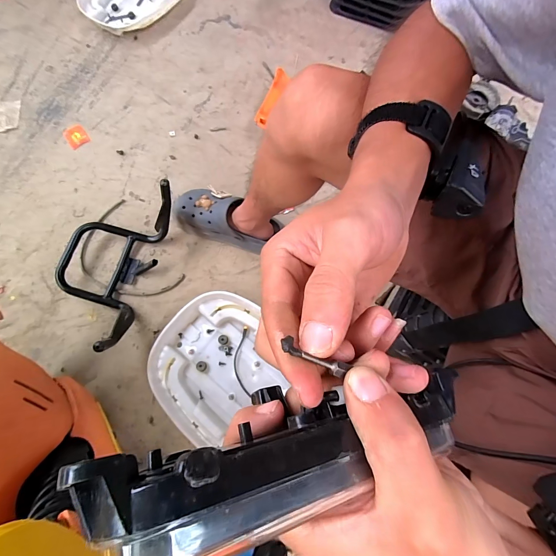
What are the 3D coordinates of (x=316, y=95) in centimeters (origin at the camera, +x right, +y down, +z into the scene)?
(3.6, -17.3, 28.4)

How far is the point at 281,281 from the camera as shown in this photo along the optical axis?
157mm

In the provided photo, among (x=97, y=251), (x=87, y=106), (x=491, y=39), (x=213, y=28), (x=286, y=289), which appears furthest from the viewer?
(x=213, y=28)

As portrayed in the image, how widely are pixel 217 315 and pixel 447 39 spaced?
552mm

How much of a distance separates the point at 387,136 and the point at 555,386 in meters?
0.324

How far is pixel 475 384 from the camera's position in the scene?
0.397 meters

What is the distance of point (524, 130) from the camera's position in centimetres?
75.3

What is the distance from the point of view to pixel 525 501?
0.271 metres

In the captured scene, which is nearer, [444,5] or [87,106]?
[444,5]

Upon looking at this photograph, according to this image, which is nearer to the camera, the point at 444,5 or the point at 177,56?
the point at 444,5

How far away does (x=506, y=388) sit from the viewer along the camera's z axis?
1.196ft

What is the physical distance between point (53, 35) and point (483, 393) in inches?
55.02

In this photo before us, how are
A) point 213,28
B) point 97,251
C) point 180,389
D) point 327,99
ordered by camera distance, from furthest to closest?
point 213,28, point 97,251, point 180,389, point 327,99

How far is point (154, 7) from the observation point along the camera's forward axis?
2.930 ft

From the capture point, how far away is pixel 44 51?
87.7 centimetres

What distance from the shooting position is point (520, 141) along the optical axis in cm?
75.3

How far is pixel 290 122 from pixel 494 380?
1.239 ft

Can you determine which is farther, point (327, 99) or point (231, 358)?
point (231, 358)

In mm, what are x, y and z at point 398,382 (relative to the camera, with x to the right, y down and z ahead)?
(54, 47, 144)

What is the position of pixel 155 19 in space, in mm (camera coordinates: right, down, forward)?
(-376, -791, 880)

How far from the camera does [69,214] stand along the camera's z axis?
73.0cm

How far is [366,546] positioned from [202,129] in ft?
2.872

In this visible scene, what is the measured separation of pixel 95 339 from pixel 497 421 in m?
0.699
